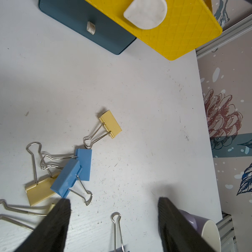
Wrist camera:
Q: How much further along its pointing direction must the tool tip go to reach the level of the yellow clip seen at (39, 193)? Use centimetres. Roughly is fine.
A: 8 cm
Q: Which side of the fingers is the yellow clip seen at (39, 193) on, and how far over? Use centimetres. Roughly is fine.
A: 11 cm to the left
